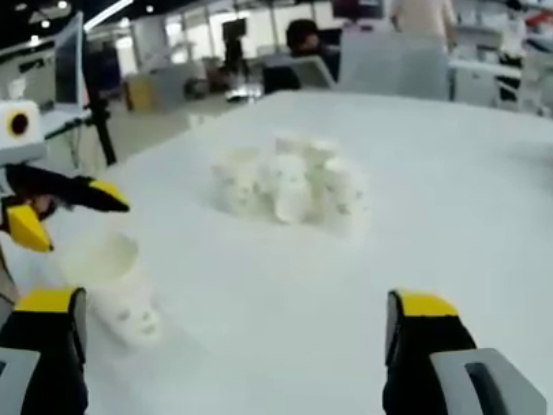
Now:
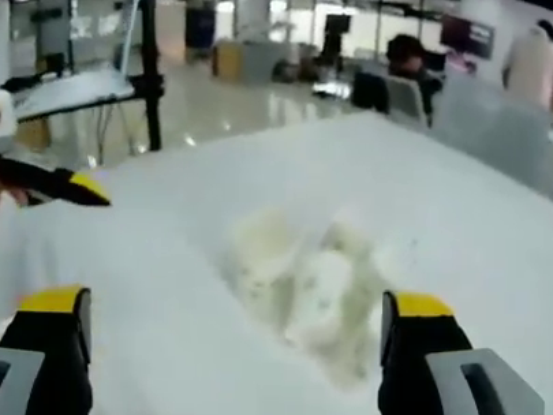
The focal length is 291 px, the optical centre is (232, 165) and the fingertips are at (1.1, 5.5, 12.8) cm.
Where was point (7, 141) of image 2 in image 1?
[37, 146]
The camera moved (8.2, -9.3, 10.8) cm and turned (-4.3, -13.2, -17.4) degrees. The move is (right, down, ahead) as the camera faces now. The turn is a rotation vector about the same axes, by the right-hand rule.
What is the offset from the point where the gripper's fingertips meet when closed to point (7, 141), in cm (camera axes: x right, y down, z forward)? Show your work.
Match in image 1: (37, 146)
Lens distortion: too large to triangulate
Depth ≈ 22.2 cm
Right of the camera ≈ -22.2 cm
Down from the camera ≈ -2.4 cm
Offset = (right, down, depth) - fingertips = (-22.2, -2.4, 22.2) - (1.1, 5.5, 12.8) = (-23.3, -7.9, 9.4) cm
Between the fingers? no
